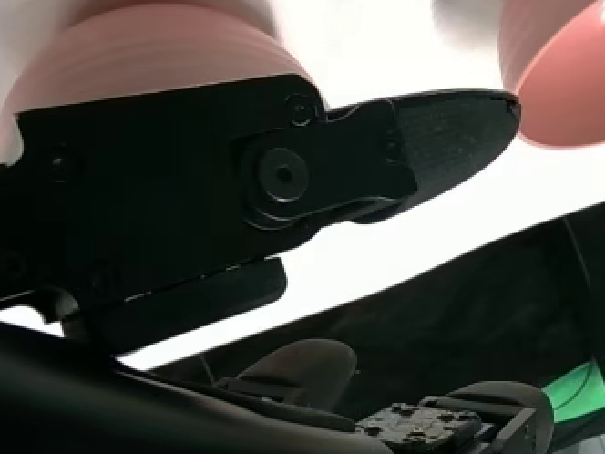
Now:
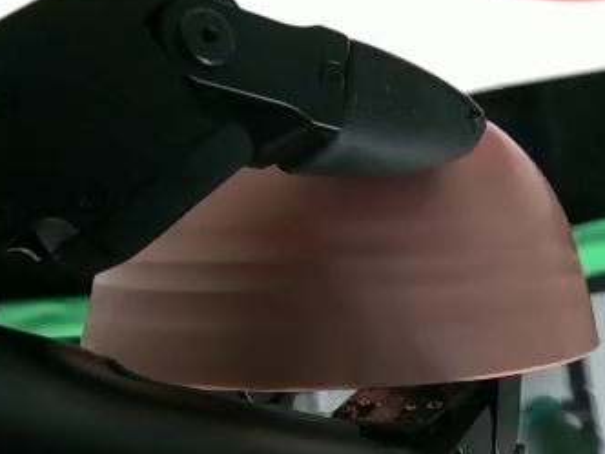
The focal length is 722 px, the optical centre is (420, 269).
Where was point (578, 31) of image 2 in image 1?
[594, 169]
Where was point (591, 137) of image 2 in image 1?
out of view
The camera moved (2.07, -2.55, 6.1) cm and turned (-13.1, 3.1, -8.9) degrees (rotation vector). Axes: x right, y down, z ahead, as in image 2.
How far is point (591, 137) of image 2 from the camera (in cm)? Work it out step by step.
Same point in image 1: out of view, so can't triangulate
Estimated depth ≈ 86.8 cm
